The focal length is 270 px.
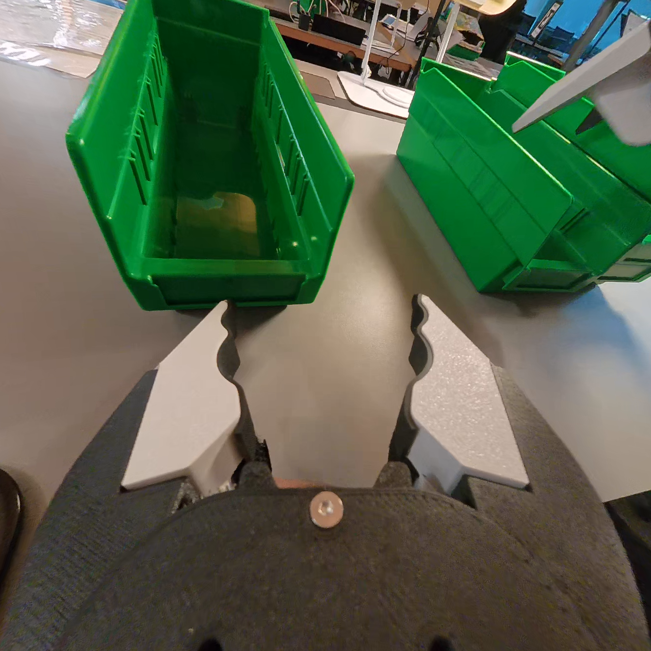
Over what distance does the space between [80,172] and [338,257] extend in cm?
18.1

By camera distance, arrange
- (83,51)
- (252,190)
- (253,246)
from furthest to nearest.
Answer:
(83,51)
(252,190)
(253,246)

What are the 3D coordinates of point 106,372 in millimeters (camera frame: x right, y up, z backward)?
(-119, -26, -149)

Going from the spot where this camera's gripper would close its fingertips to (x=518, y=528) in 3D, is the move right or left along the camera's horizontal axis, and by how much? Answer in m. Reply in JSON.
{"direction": "right", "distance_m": 0.036}

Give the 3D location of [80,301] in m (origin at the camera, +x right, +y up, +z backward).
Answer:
(-0.149, 0.014, -0.167)

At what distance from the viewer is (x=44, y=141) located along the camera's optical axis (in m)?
0.235

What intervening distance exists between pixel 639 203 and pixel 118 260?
1.271 ft

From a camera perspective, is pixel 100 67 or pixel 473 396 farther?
pixel 100 67

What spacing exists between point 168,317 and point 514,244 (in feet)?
0.875

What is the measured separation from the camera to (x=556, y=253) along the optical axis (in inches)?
11.55

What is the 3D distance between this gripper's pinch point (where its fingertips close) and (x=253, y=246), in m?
0.108

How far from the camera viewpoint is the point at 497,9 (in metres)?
0.481

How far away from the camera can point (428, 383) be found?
8.1cm

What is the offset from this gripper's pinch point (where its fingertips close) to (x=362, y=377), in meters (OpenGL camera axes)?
(0.025, -0.051, -0.034)

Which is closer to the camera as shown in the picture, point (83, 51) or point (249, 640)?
point (249, 640)

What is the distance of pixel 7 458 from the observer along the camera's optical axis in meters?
0.120

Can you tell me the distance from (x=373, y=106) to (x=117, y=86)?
0.481 metres

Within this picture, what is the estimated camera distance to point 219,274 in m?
0.138

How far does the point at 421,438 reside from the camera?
0.068m

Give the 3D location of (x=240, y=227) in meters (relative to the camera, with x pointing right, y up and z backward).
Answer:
(-0.073, 0.085, -0.236)

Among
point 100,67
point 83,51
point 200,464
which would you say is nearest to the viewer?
point 200,464

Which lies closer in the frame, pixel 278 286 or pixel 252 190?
pixel 278 286

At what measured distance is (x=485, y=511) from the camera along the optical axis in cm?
5.3

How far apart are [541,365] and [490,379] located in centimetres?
20.7

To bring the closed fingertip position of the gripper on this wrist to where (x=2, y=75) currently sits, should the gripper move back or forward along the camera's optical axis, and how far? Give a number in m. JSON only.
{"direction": "forward", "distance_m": 0.118}

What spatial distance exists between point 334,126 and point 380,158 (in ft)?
0.296

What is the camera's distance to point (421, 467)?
2.76 inches
